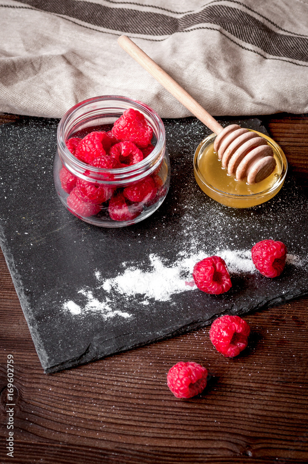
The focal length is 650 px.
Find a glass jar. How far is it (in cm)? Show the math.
Location: (111, 177)
Edge pixels: (91, 98), (129, 224)
Apparent size = sqrt((129 - 91)^2 + (224 - 98)^2) = 132 px
Actual size ≈ 7.6 cm
Distance from the camera = focal length * actual size / apparent size = 650 * 7.6 / 132 = 37.4 cm
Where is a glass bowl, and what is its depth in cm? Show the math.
Location: (228, 183)
Edge pixels: (194, 170), (282, 183)
Apparent size = sqrt((282 - 194)^2 + (183 - 170)^2) = 89 px
Actual size ≈ 5.5 cm
Distance from the camera = focal length * actual size / apparent size = 650 * 5.5 / 89 = 40.2 cm
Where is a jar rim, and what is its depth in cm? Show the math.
Location: (127, 104)
Edge pixels: (57, 135), (164, 136)
Apparent size = sqrt((164 - 57)^2 + (136 - 135)^2) = 107 px
Actual size ≈ 6.1 cm
Distance from the camera = focal length * actual size / apparent size = 650 * 6.1 / 107 = 37.1 cm
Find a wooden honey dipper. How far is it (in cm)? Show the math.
Location: (227, 138)
Edge pixels: (119, 38), (268, 174)
Apparent size = sqrt((268 - 119)^2 + (174 - 38)^2) = 202 px
Actual size ≈ 12.2 cm
Distance from the camera = focal length * actual size / apparent size = 650 * 12.2 / 202 = 39.3 cm
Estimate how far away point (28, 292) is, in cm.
36.6
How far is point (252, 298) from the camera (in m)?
0.37
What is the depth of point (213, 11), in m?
0.48
